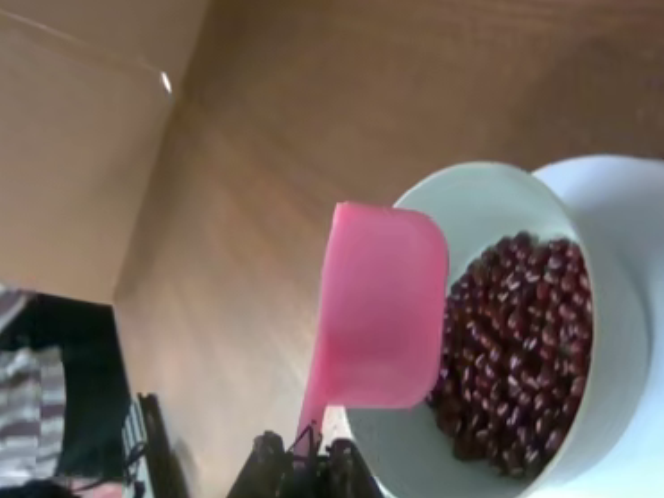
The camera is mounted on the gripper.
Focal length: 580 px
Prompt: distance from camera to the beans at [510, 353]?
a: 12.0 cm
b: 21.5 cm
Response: b

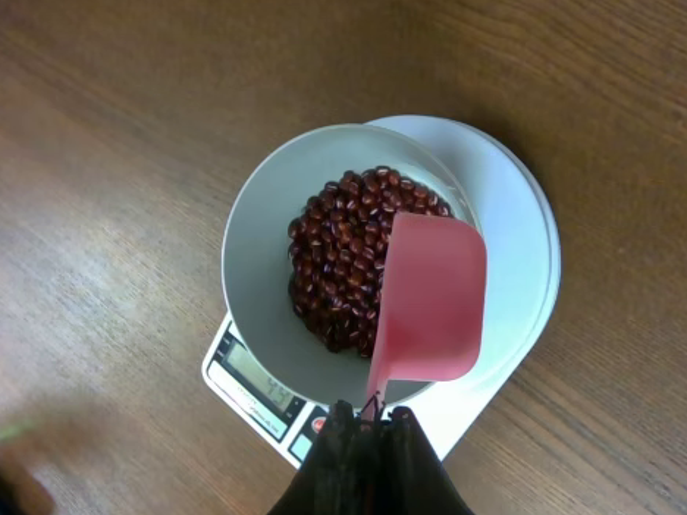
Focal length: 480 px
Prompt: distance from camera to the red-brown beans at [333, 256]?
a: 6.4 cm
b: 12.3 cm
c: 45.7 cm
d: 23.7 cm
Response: d

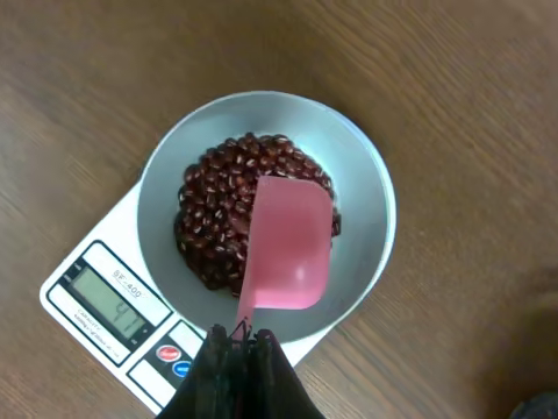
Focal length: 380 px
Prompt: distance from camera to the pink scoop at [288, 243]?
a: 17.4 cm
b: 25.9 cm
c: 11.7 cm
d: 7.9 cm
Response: c

